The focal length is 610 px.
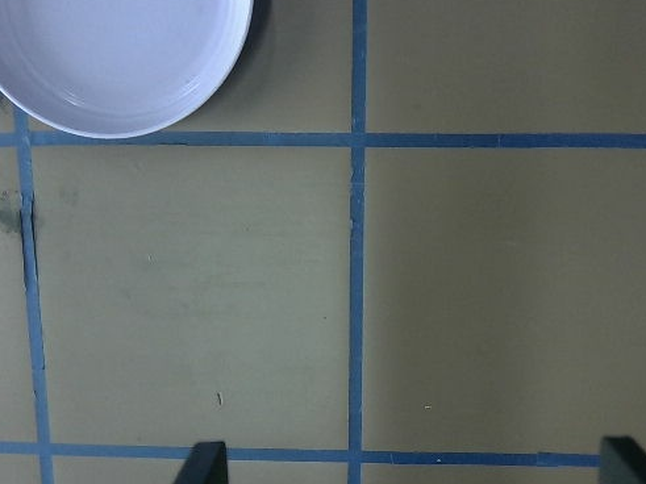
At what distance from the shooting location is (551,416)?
44.3 centimetres

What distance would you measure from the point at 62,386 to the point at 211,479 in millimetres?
391

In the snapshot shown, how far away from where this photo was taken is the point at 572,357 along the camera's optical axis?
0.43 meters

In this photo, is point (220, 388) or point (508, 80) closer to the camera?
point (508, 80)

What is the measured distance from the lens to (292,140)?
0.43 metres

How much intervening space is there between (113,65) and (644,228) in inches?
15.22

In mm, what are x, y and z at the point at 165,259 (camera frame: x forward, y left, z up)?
(452, 114, -13)

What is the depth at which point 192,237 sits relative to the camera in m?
0.45

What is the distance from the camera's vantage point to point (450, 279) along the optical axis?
17.04 inches

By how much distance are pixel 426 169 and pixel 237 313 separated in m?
0.17

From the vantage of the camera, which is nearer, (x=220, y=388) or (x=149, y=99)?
(x=149, y=99)

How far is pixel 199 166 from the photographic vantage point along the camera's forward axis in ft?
1.44

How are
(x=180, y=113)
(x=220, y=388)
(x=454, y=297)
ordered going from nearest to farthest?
(x=180, y=113), (x=454, y=297), (x=220, y=388)

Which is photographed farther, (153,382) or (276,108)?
(153,382)

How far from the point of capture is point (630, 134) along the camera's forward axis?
403mm

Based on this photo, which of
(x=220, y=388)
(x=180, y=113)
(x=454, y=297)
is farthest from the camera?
(x=220, y=388)

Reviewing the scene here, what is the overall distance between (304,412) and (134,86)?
0.27 metres

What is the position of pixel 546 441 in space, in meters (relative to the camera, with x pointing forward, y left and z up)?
(0.447, -0.167, -0.149)

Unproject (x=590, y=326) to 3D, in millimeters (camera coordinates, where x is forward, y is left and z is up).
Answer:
(428, -193, -61)

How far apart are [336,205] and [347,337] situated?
0.10 metres

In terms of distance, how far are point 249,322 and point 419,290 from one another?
127mm

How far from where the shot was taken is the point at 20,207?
1.497 feet

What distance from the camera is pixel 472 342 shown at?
0.44 m
